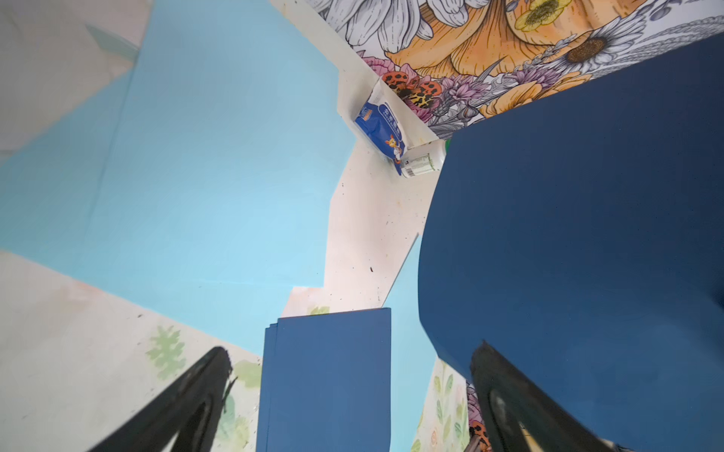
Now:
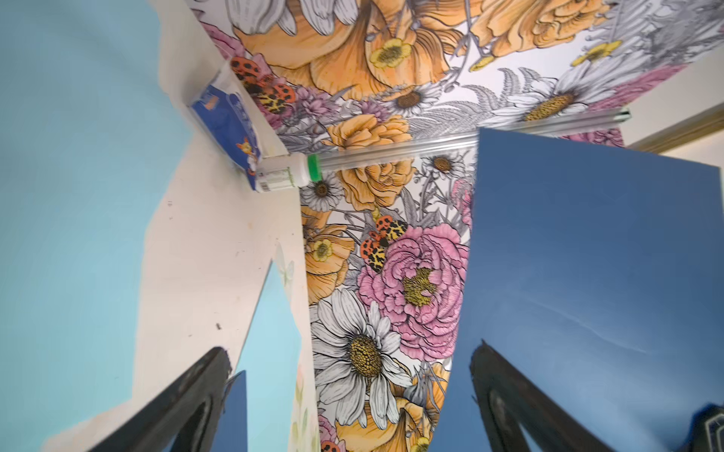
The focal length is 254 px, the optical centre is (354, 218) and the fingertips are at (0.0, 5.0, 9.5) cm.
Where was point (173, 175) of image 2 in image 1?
[343, 170]
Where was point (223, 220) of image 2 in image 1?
[376, 197]
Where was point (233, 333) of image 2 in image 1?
[382, 278]
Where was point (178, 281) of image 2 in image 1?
[347, 233]
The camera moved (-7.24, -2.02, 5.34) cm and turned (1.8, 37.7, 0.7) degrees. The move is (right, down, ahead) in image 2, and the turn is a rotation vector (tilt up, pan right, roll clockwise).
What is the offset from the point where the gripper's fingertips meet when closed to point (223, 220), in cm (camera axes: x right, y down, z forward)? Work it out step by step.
Match in image 1: (376, 197)
Lens distortion: small
With the camera's turn undone = (376, 197) rotated by (-1.8, -37.7, -0.7) degrees = (191, 203)
Shift in x = 191 - 223 = -32 px
Pixels from centre = 191 - 354 = -163 px
Depth = (focal length × move right - pixels from centre × move ahead) / shift = (254 × (-7.24) - (-163) × 5.34) / (-32) = (-1838.96 - (-870.42)) / (-32) = -968.54 / (-32) = 30.3 cm
Right of the camera = (x - centre x) × depth / focal length = (223 - 354) × 30.3 / 254 = -15.6 cm
Down from the camera = (y - centre y) × depth / focal length = (220 - 218) × 30.3 / 254 = 0.2 cm
From the fingertips = (right, down, depth) - fingertips = (-15.6, 0.2, 30.3) - (0.0, 5.0, 9.5) = (-15.6, -4.8, 20.8) cm
Would closing now pinch that exact spot? no
